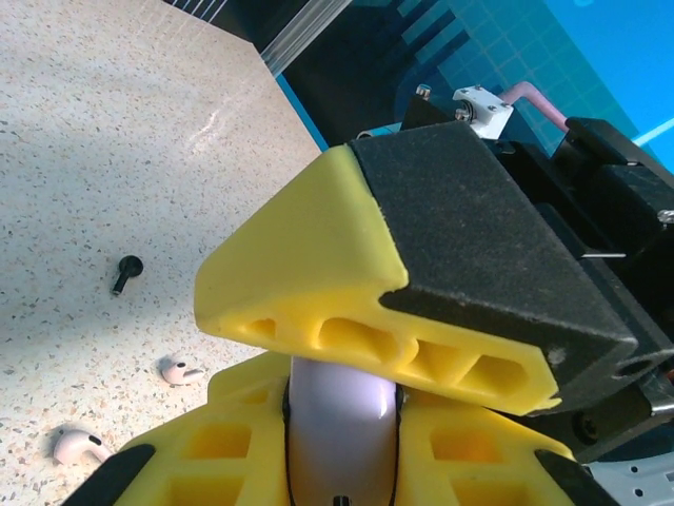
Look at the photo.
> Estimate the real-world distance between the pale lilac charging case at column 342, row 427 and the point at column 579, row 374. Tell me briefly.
Somewhere around 3.8 cm.
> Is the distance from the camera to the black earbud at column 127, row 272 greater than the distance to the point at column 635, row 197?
yes
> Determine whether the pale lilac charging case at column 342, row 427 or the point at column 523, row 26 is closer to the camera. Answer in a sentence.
That would be the pale lilac charging case at column 342, row 427.
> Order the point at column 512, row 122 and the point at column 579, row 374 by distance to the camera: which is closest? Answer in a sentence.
The point at column 579, row 374 sits closer.
